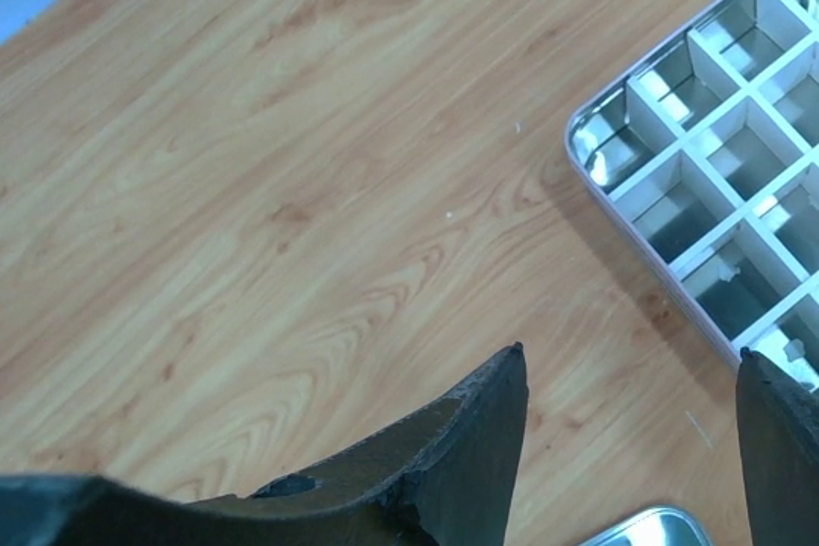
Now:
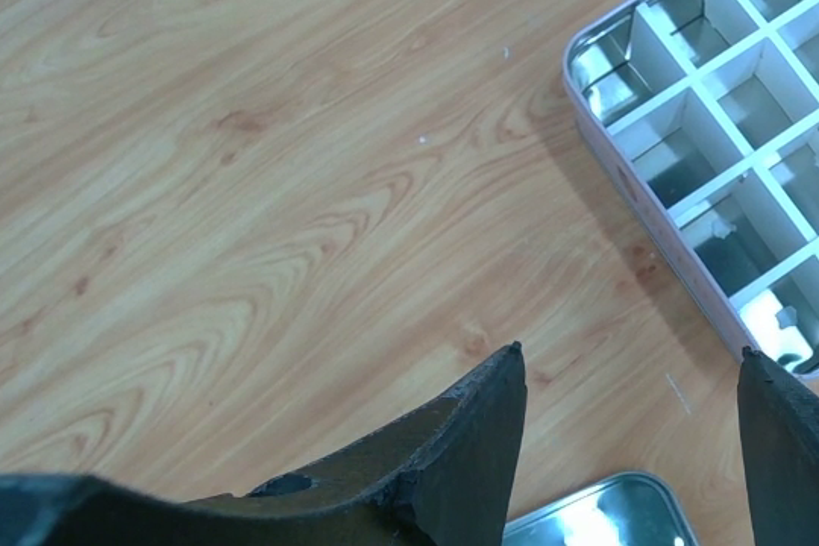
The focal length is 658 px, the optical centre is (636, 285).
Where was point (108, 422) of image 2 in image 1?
[198, 490]
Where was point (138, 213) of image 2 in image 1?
[211, 302]
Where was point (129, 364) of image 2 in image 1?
[212, 438]
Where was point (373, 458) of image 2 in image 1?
on the gripper
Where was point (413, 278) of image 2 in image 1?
[450, 341]
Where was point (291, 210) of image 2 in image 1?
[340, 288]
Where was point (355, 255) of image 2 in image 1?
[398, 324]
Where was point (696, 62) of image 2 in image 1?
[686, 125]
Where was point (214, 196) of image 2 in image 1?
[273, 282]
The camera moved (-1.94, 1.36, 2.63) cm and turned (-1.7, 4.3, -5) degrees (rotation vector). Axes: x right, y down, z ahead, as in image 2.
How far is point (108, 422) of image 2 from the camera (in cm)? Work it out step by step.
Match in image 1: (198, 490)
Lens distortion: too large to triangulate
Estimated depth ≈ 31.7 cm
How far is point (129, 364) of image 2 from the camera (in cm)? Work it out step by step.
Match in image 1: (212, 438)
Lens distortion: too large to triangulate
Estimated depth ≈ 32.2 cm
